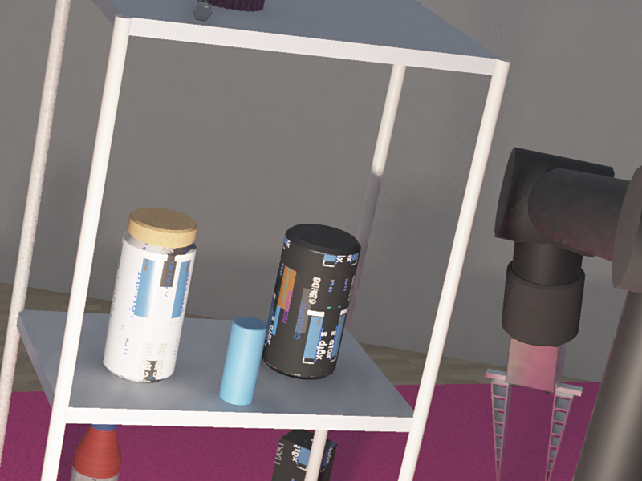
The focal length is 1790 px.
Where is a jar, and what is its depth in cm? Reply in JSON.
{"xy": [150, 295], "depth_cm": 143.7}
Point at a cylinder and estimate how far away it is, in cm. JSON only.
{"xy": [242, 361], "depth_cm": 145.1}
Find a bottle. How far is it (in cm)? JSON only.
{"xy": [97, 454], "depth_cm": 180.1}
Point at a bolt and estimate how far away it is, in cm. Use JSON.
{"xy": [202, 10], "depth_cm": 133.0}
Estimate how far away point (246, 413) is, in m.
1.454
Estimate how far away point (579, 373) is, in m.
4.263
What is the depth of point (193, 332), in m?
1.592
